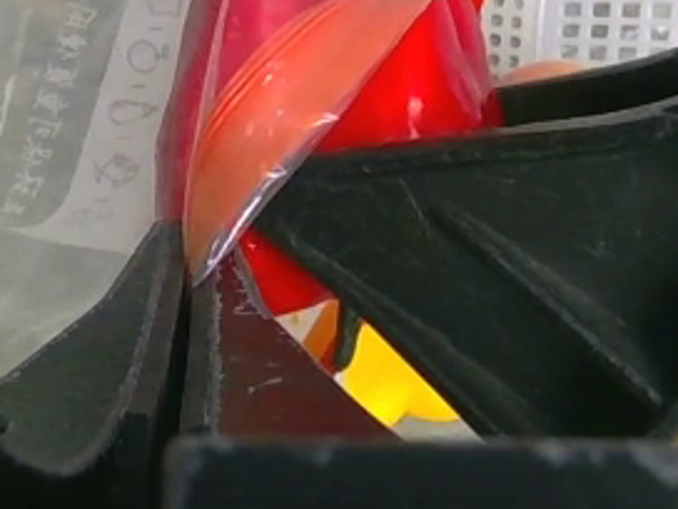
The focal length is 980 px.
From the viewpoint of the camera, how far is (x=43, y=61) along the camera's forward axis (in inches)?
12.57

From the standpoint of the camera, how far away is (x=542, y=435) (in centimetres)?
16.3

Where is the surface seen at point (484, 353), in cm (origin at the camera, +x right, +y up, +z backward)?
(2.3, -1.6, -16.5)

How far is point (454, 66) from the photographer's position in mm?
186

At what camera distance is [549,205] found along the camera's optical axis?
6.17 inches

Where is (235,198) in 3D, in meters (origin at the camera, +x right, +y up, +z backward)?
(-0.015, 0.008, -0.142)

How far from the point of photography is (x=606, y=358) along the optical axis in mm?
155

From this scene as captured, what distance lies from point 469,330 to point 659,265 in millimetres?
31

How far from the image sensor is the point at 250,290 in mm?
116

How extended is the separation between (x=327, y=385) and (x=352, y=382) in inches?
10.40

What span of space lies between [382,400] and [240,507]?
33.7 centimetres

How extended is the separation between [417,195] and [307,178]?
0.062 feet

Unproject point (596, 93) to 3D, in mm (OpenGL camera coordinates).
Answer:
(58, 37, -225)

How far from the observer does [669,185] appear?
14.9cm

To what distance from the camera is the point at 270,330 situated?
0.339 ft

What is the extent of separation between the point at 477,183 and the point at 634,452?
0.414ft

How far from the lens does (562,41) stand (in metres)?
0.492

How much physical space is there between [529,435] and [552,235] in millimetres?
32
